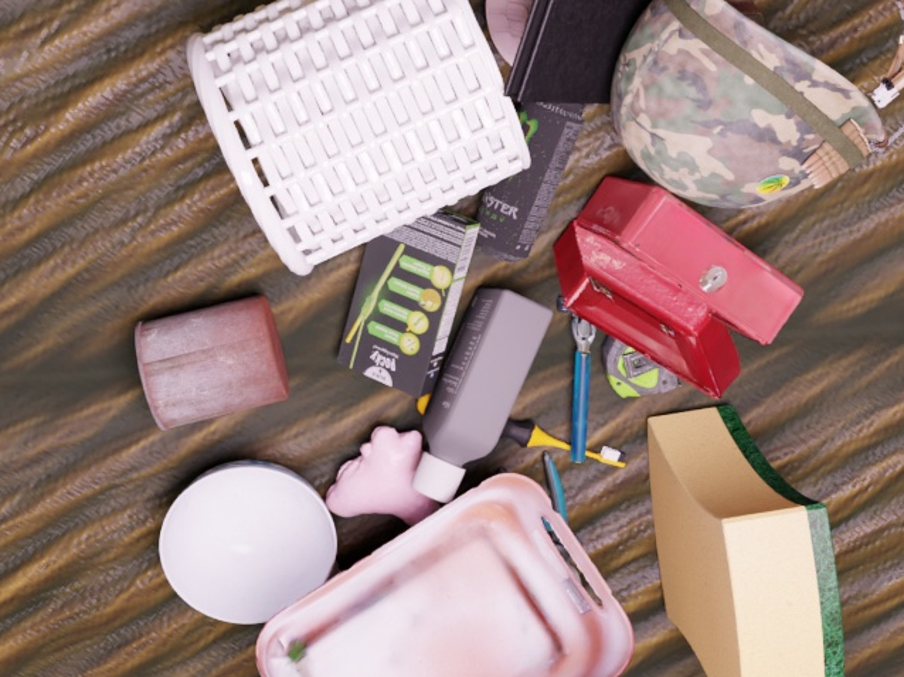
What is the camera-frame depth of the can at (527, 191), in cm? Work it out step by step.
Edges: (555, 103), (493, 258)
Actual size across the line of sight: about 13.2 cm
Apparent size = sqrt((555 - 493)^2 + (258 - 103)^2) = 167 px
Focal length: about 1300 px
Depth = focal length * actual size / apparent size = 1300 * 13.2 / 167 = 102.8 cm
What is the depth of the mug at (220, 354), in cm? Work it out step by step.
Edges: (140, 380), (282, 347)
Actual size across the line of sight: about 11.8 cm
Apparent size = sqrt((282 - 140)^2 + (380 - 347)^2) = 146 px
Depth = focal length * actual size / apparent size = 1300 * 11.8 / 146 = 105.1 cm
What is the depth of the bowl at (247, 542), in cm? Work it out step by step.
Edges: (157, 543), (337, 542)
Actual size across the line of sight: about 15.2 cm
Apparent size = sqrt((337 - 157)^2 + (543 - 542)^2) = 180 px
Depth = focal length * actual size / apparent size = 1300 * 15.2 / 180 = 109.8 cm
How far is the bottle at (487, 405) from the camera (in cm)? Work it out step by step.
Edges: (518, 294), (431, 499)
Actual size across the line of sight: about 18.0 cm
Apparent size = sqrt((518 - 431)^2 + (499 - 294)^2) = 223 px
Depth = focal length * actual size / apparent size = 1300 * 18.0 / 223 = 104.9 cm
